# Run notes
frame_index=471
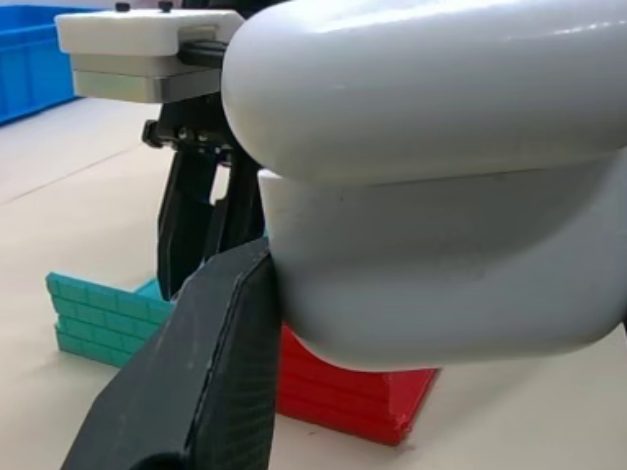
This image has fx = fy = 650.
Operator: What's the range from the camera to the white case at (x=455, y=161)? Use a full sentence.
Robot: Measured from the camera, the white case at (x=455, y=161) is 74 millimeters away.
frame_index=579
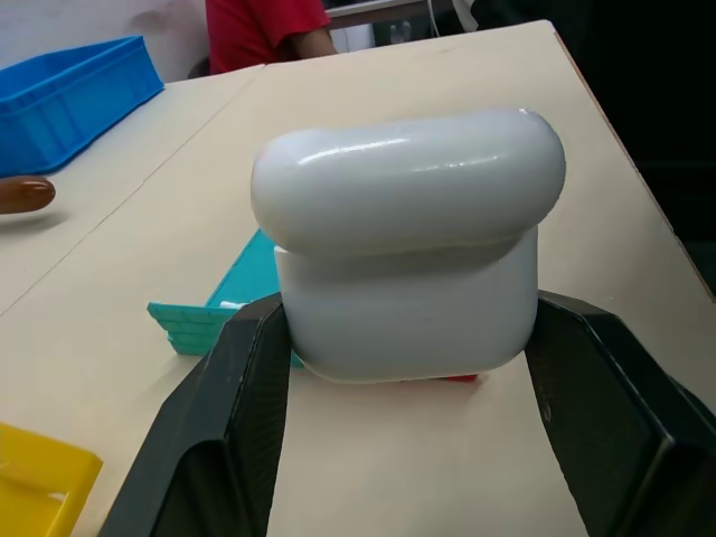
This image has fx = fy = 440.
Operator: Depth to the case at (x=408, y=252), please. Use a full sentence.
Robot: The case at (x=408, y=252) lies at roughly 77 millimeters from the camera.
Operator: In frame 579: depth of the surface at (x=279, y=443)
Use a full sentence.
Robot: Judging by eye, the surface at (x=279, y=443) is 79 millimeters from the camera.
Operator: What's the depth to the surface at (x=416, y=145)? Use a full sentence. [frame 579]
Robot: Seen from the camera, the surface at (x=416, y=145) lies at a depth of 70 millimeters.
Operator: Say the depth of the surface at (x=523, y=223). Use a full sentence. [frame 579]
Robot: The surface at (x=523, y=223) has a depth from the camera of 72 millimeters.
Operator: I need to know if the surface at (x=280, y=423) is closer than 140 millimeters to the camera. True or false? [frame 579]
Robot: true
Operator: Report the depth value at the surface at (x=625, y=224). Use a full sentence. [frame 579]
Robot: In camera coordinates, the surface at (x=625, y=224) has a depth of 239 millimeters.
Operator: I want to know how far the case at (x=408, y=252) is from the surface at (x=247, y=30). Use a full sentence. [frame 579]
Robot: The real-world distance between the case at (x=408, y=252) and the surface at (x=247, y=30) is approximately 1043 millimeters.
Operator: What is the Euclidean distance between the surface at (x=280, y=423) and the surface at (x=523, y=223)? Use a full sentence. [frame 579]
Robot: The distance from the surface at (x=280, y=423) to the surface at (x=523, y=223) is 55 millimeters.
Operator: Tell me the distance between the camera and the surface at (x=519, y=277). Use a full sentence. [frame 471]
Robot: The distance from the camera to the surface at (x=519, y=277) is 82 millimeters.
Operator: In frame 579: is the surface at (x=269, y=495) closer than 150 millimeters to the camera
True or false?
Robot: true
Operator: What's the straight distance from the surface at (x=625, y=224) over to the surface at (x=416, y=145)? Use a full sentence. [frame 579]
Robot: A string stretched from the surface at (x=625, y=224) to the surface at (x=416, y=145) would measure 218 millimeters.
